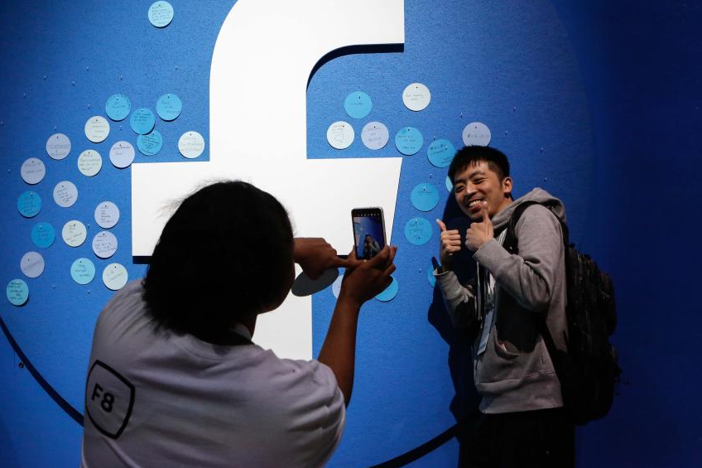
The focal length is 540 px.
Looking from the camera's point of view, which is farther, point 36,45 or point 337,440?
point 36,45

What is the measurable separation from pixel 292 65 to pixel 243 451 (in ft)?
4.93

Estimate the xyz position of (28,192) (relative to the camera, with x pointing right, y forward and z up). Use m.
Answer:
(-1.28, 2.16, 0.17)

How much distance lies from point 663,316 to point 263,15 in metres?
1.78

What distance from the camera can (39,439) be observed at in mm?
2188

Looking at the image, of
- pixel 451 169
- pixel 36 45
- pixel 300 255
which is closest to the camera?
pixel 300 255

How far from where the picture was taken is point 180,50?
205 centimetres

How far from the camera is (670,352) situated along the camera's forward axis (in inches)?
73.9

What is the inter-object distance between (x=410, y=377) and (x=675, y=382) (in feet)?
3.04

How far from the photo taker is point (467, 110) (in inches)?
75.2

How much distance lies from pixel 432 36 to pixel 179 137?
3.32ft

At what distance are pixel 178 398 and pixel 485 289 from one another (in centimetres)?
116

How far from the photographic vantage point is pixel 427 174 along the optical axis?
1.93 m

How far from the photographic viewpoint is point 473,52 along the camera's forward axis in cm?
190

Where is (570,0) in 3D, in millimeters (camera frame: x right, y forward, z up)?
(784, 1892, 832)

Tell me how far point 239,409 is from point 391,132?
136cm

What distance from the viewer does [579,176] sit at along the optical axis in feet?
6.12

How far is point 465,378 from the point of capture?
75.2 inches

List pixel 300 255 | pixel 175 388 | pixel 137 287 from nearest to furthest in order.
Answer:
pixel 175 388 → pixel 137 287 → pixel 300 255

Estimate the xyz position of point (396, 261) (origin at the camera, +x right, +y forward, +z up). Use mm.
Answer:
(168, 1959, -99)

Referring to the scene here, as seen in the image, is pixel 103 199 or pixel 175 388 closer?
pixel 175 388

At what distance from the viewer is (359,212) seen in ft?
4.93
